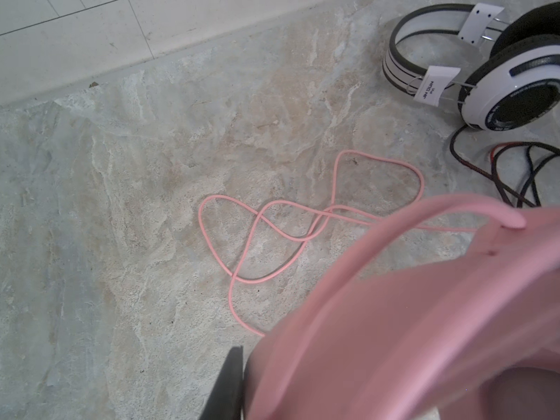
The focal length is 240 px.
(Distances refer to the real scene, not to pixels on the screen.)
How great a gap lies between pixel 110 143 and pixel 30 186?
0.124m

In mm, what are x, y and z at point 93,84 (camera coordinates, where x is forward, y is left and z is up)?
(375, 317, 199)

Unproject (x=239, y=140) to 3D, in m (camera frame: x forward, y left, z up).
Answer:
(0.350, 0.063, 0.095)

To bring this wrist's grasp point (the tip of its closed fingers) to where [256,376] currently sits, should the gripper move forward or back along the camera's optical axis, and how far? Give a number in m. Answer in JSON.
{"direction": "back", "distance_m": 0.018}

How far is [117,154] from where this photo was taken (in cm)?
32.7

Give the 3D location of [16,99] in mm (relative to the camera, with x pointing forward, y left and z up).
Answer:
(357, 445, 176)

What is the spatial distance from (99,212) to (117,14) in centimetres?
27.9

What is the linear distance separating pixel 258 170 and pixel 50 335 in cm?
32.5

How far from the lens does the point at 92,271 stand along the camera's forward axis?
0.895ft

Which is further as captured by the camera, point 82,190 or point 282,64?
point 282,64

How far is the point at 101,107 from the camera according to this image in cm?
35.0

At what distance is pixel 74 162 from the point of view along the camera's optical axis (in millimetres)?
317

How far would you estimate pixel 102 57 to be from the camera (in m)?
0.372

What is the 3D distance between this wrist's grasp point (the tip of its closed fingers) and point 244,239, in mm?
217

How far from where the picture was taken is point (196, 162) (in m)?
0.333

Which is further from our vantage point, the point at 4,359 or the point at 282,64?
the point at 282,64

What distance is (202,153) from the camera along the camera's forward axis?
0.338 meters

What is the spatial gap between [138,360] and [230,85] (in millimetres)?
383

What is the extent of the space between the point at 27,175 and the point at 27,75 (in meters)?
0.161

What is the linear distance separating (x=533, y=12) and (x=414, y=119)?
16.1cm

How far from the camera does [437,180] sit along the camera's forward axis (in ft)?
1.163

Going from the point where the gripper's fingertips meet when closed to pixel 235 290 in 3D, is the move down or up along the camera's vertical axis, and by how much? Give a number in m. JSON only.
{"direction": "down", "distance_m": 0.038}

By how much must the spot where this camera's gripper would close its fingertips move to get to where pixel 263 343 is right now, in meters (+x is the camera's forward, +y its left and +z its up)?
(-0.008, -0.005, 0.011)

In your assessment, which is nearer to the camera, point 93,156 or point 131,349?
point 131,349

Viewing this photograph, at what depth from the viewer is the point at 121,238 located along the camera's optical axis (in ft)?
0.950
